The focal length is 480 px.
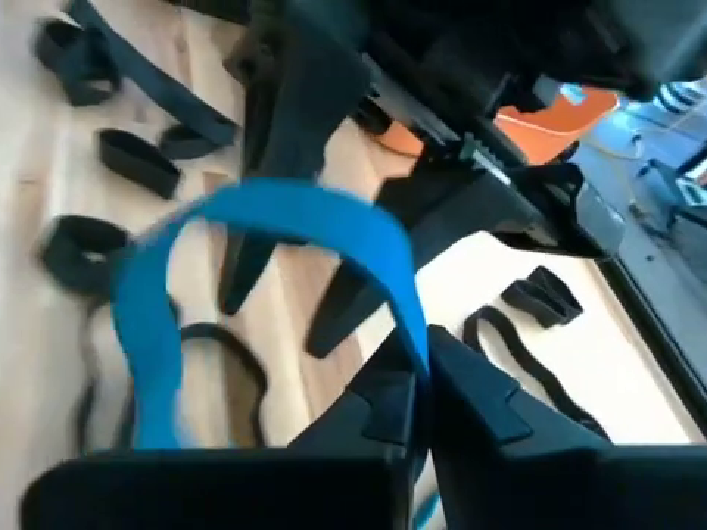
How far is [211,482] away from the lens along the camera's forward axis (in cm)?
3.5

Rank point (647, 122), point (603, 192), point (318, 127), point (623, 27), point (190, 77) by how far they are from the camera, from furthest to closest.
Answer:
point (647, 122) → point (603, 192) → point (190, 77) → point (318, 127) → point (623, 27)

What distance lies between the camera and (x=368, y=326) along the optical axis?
0.321m

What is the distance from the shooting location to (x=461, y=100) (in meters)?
0.140

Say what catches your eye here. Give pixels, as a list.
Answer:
- blue rubber band (268, 221)

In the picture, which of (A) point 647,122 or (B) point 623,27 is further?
(A) point 647,122

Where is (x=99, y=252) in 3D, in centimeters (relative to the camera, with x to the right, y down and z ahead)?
(-13.0, -0.6, 25.2)

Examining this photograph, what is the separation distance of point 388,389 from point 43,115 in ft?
1.093

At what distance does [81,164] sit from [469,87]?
10.26 inches

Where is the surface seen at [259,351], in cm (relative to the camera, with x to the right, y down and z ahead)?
(-5.3, 4.9, 27.6)

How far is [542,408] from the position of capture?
0.067 metres

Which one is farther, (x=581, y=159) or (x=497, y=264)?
(x=581, y=159)

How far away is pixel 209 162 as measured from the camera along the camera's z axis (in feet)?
1.144

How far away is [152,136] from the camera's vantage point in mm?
341

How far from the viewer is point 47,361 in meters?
0.227

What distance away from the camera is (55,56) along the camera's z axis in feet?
1.087

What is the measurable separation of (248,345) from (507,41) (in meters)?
0.205

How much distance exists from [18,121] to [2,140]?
20 mm
